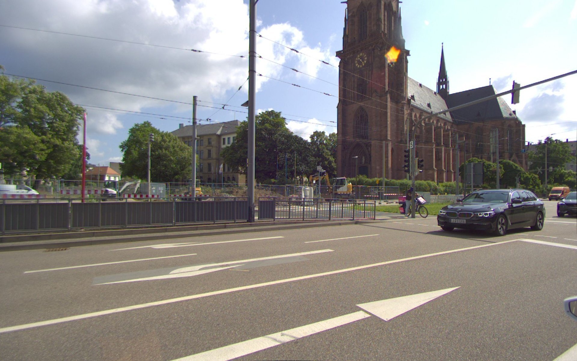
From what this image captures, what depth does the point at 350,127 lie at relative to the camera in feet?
223

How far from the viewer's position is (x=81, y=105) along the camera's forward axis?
57.4 m

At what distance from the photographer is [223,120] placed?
21.5 meters

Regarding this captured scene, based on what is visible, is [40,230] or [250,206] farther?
[250,206]

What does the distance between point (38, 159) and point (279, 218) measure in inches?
2474

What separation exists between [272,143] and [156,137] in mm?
32675

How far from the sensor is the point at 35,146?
1843 inches

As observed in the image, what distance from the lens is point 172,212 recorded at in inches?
396

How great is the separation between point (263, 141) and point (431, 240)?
58375mm

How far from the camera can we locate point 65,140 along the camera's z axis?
51896 mm

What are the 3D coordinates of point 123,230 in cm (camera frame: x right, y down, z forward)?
(-518, 142, 916)

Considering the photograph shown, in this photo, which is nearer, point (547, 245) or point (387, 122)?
point (547, 245)

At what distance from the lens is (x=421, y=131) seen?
215ft

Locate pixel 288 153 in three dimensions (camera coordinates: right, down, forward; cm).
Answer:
(-40, -572, 6023)

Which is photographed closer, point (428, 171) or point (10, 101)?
point (10, 101)

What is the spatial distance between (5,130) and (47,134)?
573cm

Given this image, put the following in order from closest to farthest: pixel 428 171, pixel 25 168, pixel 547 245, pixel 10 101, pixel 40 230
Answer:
pixel 547 245
pixel 40 230
pixel 10 101
pixel 25 168
pixel 428 171

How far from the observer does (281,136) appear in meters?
60.9

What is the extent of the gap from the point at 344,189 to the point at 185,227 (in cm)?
3093

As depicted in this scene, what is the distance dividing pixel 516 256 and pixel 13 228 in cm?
1228

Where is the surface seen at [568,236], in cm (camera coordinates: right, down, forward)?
(802, 150, 854)

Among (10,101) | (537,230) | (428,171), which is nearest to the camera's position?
(537,230)

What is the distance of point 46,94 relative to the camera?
51013mm
